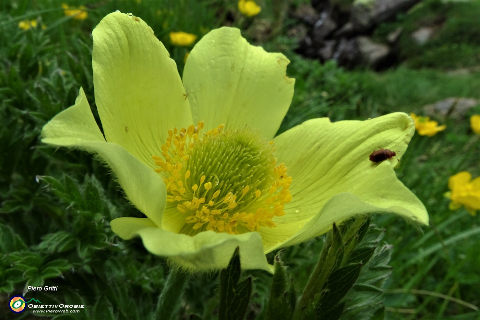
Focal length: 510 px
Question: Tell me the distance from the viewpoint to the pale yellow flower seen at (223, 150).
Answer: About 8.8 centimetres.

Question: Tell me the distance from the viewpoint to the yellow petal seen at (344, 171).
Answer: About 9.1 centimetres.

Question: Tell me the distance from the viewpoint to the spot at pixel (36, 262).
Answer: About 8.5 centimetres.

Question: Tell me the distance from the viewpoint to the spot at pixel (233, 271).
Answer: About 6.8 centimetres.

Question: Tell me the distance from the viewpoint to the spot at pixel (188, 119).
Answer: About 9.6 centimetres.

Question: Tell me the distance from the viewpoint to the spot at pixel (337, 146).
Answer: About 9.3 centimetres.

